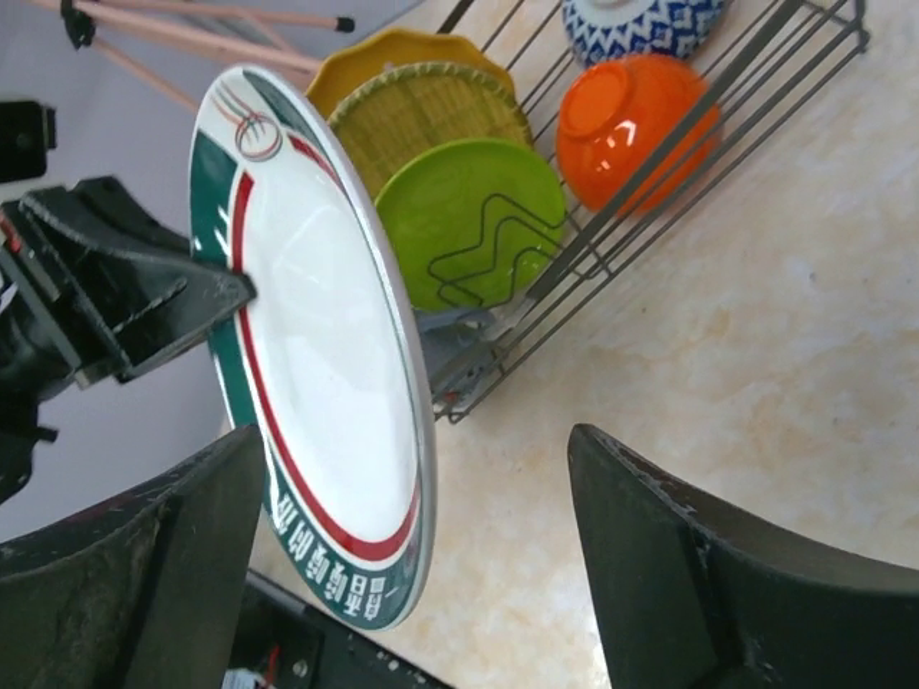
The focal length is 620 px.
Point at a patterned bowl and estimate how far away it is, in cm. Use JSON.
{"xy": [613, 27], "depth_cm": 41.9}
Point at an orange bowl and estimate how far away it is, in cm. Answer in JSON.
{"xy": [633, 94], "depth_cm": 37.7}
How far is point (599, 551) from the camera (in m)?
0.121
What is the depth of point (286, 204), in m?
0.230
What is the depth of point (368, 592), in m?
0.211
